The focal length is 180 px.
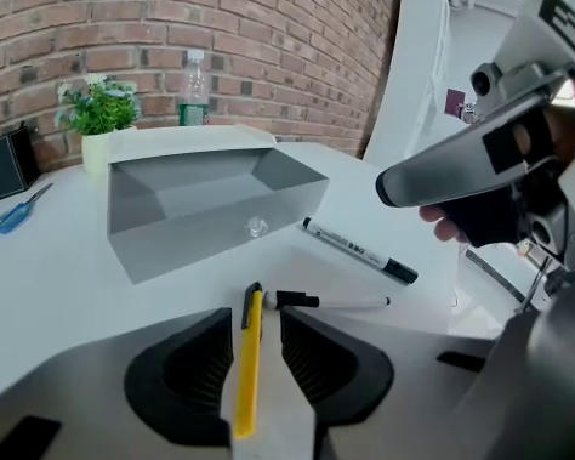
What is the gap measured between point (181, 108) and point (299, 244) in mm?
353

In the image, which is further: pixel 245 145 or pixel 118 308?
pixel 245 145

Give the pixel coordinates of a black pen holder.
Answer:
(6, 162)

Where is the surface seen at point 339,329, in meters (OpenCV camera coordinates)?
(0.023, 0.042, 0.075)

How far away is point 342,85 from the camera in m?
0.73

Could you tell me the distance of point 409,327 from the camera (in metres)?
0.15

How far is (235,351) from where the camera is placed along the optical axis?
109 mm

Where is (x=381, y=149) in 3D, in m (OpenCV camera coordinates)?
(0.613, -0.494, 1.073)

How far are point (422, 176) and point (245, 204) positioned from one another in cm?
12.6

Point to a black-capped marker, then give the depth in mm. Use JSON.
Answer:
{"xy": [359, 251], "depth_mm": 210}

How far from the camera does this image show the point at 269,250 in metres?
0.19

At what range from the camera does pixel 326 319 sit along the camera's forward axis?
0.284ft

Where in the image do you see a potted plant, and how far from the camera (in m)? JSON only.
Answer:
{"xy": [101, 115], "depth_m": 0.179}

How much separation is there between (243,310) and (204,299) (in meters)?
0.03

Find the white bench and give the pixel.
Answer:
(9, 289)

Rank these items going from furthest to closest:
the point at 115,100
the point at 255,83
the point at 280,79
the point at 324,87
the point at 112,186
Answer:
the point at 324,87, the point at 280,79, the point at 255,83, the point at 115,100, the point at 112,186

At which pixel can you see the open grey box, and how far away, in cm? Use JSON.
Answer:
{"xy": [191, 230], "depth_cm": 12.7}

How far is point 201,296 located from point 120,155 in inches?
7.07

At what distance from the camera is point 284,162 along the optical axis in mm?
272

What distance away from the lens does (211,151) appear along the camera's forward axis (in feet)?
0.75

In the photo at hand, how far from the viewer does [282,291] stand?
5.70 inches

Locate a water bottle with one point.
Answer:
(193, 94)
